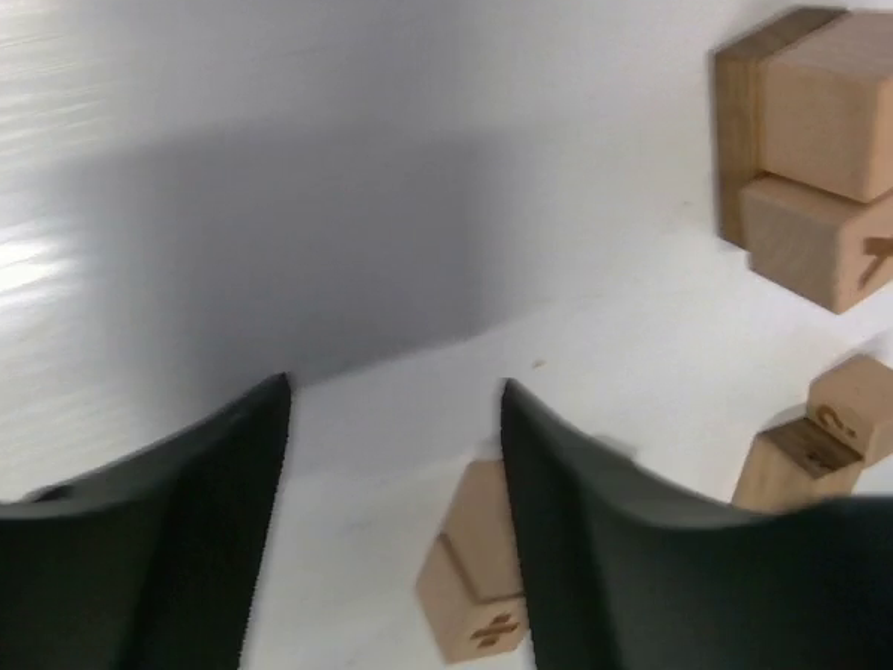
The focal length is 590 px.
- Always grabbing the rightmost remaining item in view, which of the loose block at 480,584 or the tower at 811,155 gets picked second?
- The loose block.
- A curtain is lowered over the photo from its top edge. Which of the loose block at 480,584 or the tower at 811,155 gets covered first?
- The tower.
- In the camera's view, should the gripper head left or right to get from the loose block at 480,584 to the tower at 811,155?
- Right.
